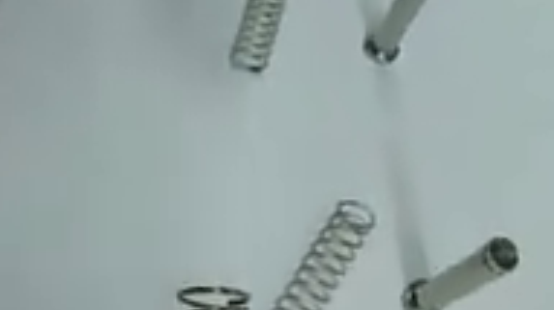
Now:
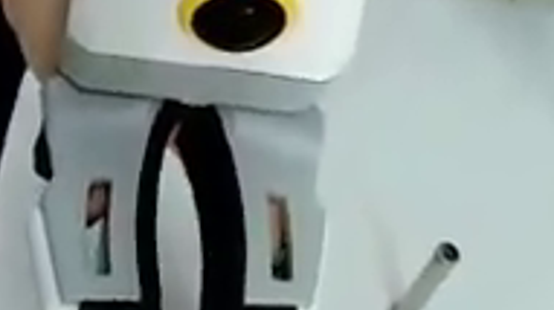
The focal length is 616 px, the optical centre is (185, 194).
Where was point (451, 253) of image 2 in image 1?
out of view
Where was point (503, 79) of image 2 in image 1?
out of view
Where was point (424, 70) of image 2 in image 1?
out of view
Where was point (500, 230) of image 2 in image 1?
out of view
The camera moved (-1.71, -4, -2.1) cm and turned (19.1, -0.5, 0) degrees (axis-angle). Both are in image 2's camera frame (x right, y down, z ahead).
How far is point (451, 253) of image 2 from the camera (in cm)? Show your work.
Match in image 1: out of view, so can't triangulate
Estimated depth: about 27.5 cm
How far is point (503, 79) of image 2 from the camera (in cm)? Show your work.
Match in image 1: out of view, so can't triangulate
Estimated depth: about 50.3 cm
